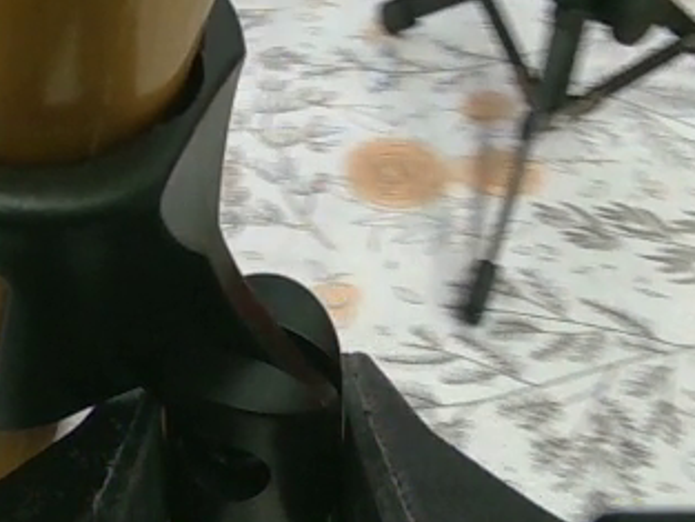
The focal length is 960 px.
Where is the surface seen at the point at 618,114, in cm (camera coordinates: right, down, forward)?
(10.9, -6.0, 39.6)

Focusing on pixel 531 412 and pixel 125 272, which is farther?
pixel 531 412

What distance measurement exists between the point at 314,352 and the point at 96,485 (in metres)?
0.039

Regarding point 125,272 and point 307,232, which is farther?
point 307,232

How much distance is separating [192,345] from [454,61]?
33.4cm

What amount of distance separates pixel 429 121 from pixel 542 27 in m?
0.084

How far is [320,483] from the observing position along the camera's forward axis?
0.120 meters

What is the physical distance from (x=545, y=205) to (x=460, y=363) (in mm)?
81

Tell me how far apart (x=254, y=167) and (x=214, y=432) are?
0.267 m

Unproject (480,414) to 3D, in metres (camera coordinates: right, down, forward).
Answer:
(0.040, 0.047, 0.300)

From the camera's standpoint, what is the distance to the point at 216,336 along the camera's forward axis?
104mm

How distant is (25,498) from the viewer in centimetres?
8.5

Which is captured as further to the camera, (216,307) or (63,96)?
(216,307)

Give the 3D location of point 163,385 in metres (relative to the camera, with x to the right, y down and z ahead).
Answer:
(-0.021, 0.014, 0.108)

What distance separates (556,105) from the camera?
13.99 inches

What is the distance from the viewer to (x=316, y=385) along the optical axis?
0.114m

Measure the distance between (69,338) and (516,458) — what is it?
0.219 m

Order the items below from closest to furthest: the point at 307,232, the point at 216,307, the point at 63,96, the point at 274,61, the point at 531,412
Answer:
1. the point at 63,96
2. the point at 216,307
3. the point at 531,412
4. the point at 307,232
5. the point at 274,61

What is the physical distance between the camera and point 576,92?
0.402m

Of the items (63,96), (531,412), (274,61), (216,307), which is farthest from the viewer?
(274,61)

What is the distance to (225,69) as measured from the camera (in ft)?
0.302

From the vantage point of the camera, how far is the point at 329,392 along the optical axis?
117mm

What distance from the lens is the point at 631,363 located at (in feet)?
1.031
